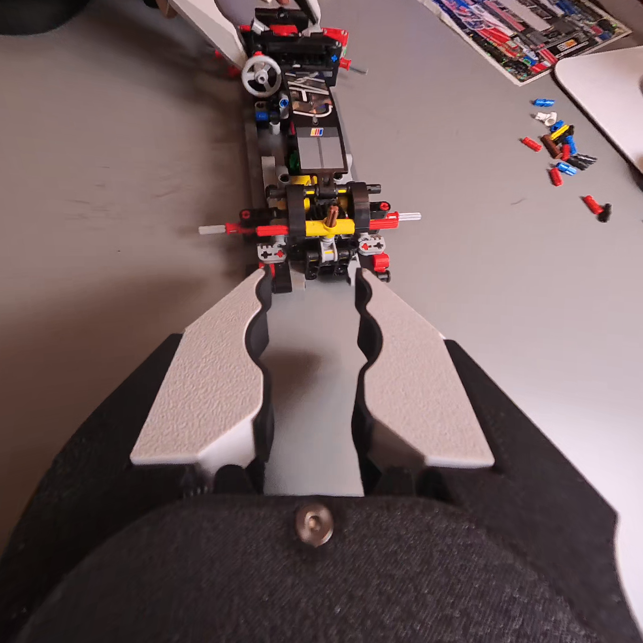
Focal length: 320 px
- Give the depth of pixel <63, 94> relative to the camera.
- About 21.3 cm.
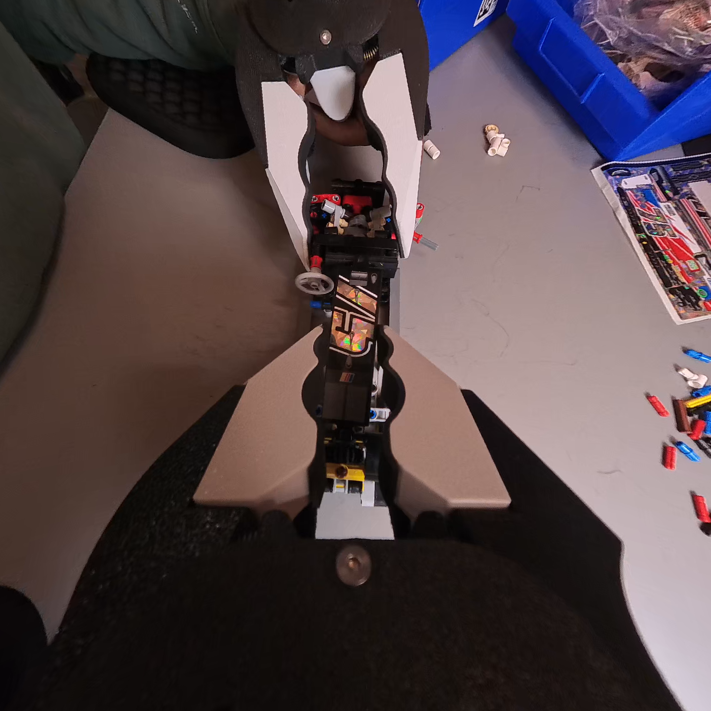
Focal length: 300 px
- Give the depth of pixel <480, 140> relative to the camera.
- About 29.0 cm.
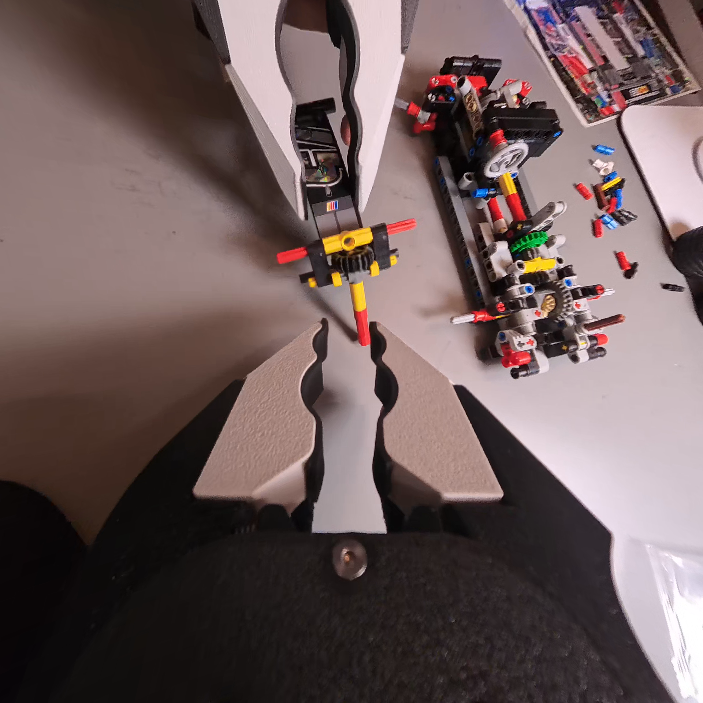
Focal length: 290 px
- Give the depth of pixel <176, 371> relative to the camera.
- About 15.7 cm.
